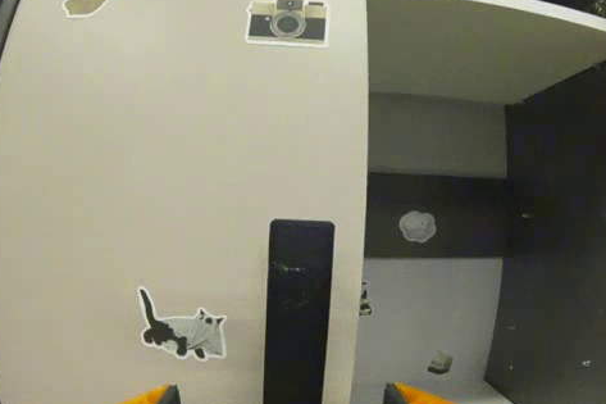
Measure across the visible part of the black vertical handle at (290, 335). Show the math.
Physical size ≈ 3.0 cm
Endpoints: (265, 334), (327, 337)
Apparent size = √((327 − 265)² + (337 − 334)²) = 62 px
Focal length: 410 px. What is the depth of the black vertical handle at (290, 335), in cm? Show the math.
Depth = focal length × physical size ÷ apparent size = 410 × 3.0 ÷ 62 = 19.8 cm
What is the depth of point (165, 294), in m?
0.221
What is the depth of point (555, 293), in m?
0.372
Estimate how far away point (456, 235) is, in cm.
51.3
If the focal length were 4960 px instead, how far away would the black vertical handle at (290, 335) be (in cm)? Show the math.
Depth = focal length × physical size ÷ apparent size = 4960 × 3.0 ÷ 62 = 240.0 cm
